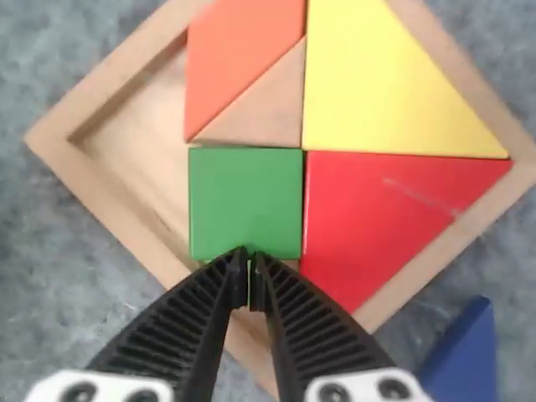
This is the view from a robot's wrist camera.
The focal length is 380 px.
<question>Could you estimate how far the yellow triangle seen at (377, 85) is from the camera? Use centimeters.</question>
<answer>12.2</answer>
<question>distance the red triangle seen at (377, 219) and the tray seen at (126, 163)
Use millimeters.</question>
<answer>86</answer>
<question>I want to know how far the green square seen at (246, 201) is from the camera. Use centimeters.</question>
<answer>12.4</answer>
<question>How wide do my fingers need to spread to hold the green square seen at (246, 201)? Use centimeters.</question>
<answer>3.7</answer>
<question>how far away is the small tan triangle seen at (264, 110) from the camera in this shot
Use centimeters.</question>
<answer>12.2</answer>
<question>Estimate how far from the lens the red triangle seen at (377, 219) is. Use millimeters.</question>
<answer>125</answer>
